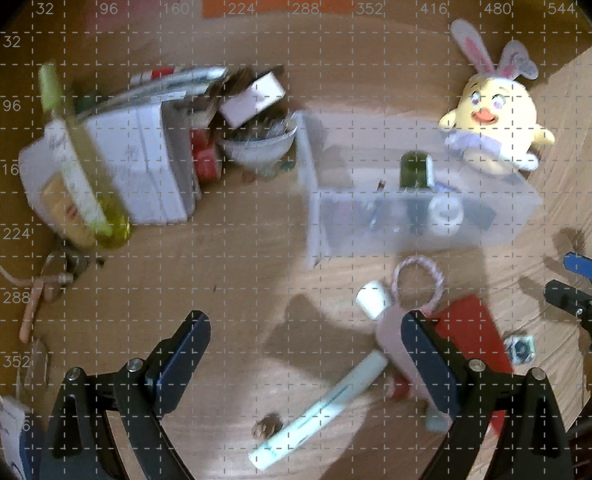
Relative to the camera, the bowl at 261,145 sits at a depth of 26.3 cm.
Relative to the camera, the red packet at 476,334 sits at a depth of 12.9 cm.
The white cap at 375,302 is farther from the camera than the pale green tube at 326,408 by 4.3 cm.
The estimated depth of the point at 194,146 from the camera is 24.6 cm.
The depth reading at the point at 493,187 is 24.5 cm.
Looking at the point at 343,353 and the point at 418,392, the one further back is the point at 343,353.
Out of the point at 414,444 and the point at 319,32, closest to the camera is the point at 414,444.
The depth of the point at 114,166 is 19.2 cm.
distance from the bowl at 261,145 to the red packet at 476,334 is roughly 27.2 cm
